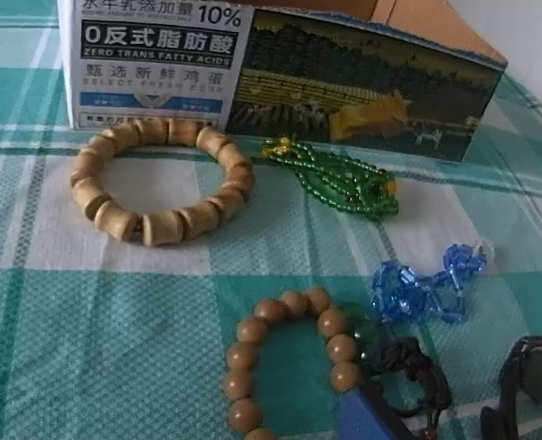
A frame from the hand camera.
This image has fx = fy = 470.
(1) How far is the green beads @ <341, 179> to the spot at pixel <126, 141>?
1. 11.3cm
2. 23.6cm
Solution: 1
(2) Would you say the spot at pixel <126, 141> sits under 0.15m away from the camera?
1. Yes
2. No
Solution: 2
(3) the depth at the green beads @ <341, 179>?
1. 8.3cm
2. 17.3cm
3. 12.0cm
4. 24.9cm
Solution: 4
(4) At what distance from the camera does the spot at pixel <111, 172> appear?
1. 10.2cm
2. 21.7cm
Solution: 2
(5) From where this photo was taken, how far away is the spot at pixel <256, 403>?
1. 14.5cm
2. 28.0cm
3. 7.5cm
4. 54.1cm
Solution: 1
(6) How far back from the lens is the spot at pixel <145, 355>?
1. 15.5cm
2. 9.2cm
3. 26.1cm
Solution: 1
